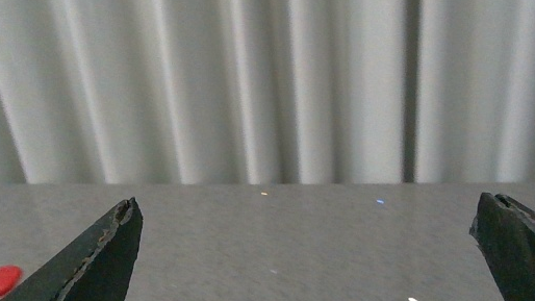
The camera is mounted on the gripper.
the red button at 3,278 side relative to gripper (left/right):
Left
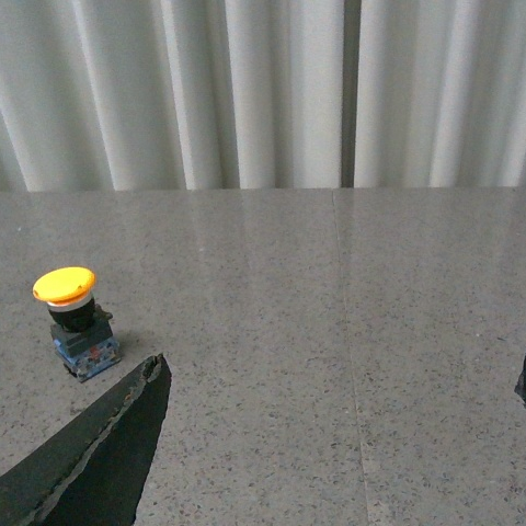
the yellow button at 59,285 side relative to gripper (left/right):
Left
